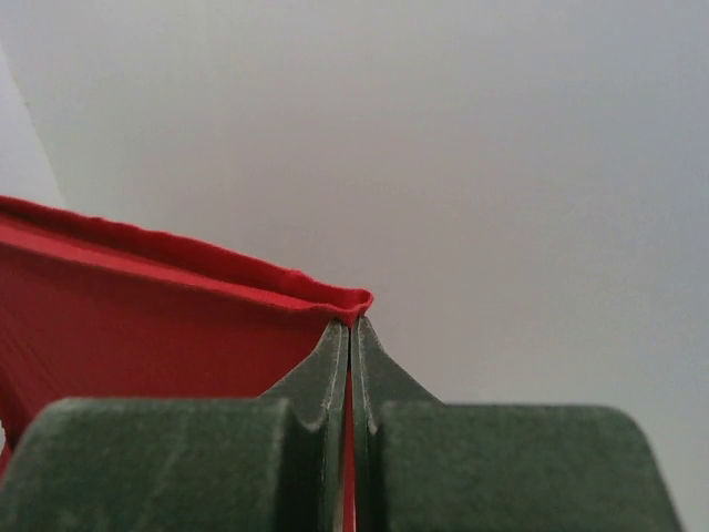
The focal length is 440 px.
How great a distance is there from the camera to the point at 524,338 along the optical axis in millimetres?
430

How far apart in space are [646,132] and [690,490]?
0.349 meters

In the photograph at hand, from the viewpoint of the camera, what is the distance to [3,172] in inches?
25.82

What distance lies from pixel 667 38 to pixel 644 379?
277 mm

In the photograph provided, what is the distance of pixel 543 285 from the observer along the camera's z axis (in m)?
0.395

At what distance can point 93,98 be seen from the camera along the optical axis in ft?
1.927

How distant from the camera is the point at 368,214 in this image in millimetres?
456

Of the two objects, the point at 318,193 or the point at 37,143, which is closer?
the point at 318,193

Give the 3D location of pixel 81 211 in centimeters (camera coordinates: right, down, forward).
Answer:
(-46.7, -10.2, 73.6)

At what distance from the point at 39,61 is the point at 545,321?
29.03 inches

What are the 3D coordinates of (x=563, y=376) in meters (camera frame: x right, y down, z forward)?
(0.206, 0.104, 0.428)

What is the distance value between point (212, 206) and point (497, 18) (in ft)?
1.323

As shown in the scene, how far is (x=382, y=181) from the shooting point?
0.429 meters

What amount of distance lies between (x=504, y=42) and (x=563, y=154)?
3.75 inches

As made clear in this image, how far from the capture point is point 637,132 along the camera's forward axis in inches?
11.99

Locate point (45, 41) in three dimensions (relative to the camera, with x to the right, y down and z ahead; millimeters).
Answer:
(-415, -308, 578)

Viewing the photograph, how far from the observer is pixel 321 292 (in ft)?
0.540

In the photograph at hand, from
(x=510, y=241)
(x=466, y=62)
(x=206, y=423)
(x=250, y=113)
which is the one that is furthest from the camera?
(x=250, y=113)

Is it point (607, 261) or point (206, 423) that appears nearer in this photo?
point (206, 423)

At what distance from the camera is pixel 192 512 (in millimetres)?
29

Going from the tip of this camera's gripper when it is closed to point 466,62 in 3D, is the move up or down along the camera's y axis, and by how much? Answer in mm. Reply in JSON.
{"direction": "up", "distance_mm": 183}

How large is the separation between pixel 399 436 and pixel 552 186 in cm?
36.4

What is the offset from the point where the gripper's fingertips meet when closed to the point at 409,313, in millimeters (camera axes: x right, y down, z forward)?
(62, 28, 340)

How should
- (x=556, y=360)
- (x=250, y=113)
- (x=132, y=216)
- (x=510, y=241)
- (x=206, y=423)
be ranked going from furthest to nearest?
(x=132, y=216)
(x=250, y=113)
(x=556, y=360)
(x=510, y=241)
(x=206, y=423)

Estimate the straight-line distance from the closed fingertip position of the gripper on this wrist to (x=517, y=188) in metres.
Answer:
0.272

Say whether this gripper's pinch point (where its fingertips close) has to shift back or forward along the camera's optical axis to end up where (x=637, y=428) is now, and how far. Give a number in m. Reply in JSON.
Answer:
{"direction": "back", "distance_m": 0.115}

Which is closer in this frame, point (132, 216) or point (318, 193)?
point (318, 193)
